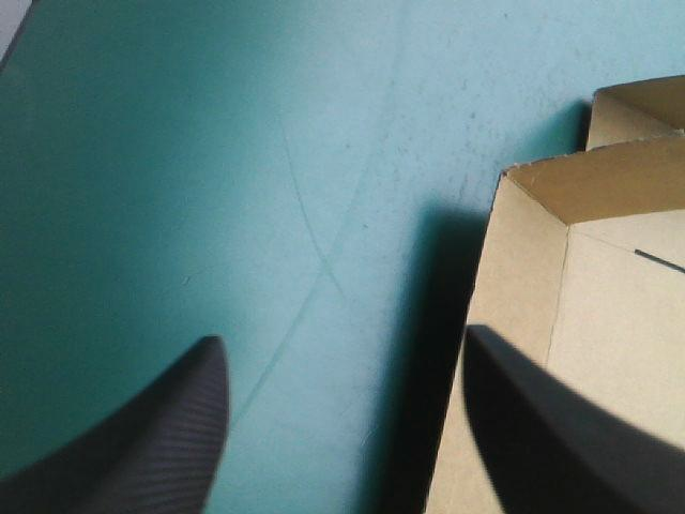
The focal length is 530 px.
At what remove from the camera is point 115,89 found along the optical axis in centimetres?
28.6

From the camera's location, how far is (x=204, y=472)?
4.06 inches

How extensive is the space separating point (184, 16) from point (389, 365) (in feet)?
0.770

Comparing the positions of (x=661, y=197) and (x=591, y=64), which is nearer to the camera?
(x=661, y=197)

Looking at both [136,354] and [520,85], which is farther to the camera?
[520,85]

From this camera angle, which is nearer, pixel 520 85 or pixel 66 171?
pixel 66 171

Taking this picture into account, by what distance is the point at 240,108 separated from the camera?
1.009ft

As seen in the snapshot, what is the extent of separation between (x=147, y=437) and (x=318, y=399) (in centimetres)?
23.0

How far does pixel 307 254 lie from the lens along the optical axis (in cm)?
30.8

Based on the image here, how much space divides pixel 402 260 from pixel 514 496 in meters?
0.236

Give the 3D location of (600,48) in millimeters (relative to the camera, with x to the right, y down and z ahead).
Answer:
(200, -139, 408)

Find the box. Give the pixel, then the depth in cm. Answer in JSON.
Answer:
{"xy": [599, 182], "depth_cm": 30.1}

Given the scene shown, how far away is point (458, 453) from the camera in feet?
0.935

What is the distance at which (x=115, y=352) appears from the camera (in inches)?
10.57

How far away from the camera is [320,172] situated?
0.318 metres

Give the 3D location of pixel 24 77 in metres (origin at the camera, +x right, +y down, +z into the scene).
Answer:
(-0.160, -0.078, 0.272)

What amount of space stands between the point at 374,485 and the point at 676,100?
0.335 m

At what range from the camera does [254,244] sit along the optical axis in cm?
29.9
